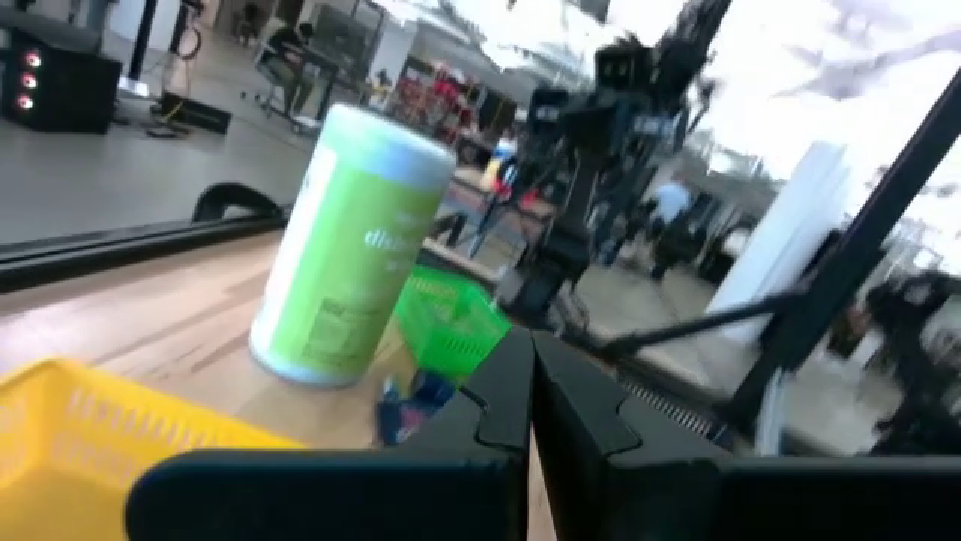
Q: how far forward must the claw go to be level with the green basket near (452, 346)
In millimeters, please. Tell me briefly.
A: Still 356 millimeters.
Q: Is the bright green mini bottle near (379, 178) leftward or rightward of the gripper? Tell me briefly.
A: The bright green mini bottle near (379, 178)? left.
Q: Does the green basket near (452, 346) lie left or right of the jaws? Tell me briefly.
A: That's left.
Q: I want to know how far the bright green mini bottle near (379, 178) is from the camera. In millimeters, please. Tell me briefly.
A: Its depth is about 348 millimeters.
